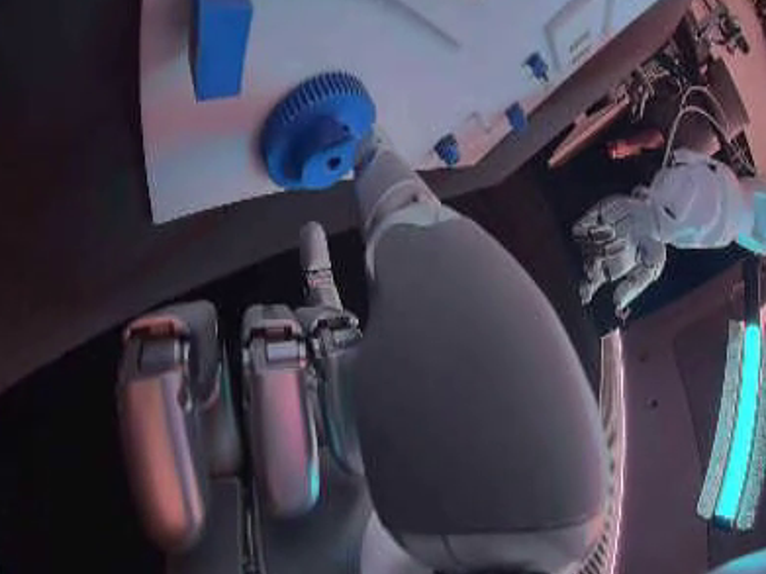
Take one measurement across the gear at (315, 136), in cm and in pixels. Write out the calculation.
Actual span ≈ 5.7 cm
Opposite edges: (272, 180), (363, 88)
Apparent span = √((363 - 272)² + (180 - 88)²) = 129 px
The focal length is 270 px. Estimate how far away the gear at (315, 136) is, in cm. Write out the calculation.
Depth = focal length · actual span / apparent span = 270 · 5.7 / 129 = 11.9 cm
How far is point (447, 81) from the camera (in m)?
0.15
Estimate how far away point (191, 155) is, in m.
0.09
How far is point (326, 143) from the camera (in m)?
0.11
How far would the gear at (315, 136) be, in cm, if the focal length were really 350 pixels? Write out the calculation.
Depth = focal length · actual span / apparent span = 350 · 5.7 / 129 = 15.5 cm
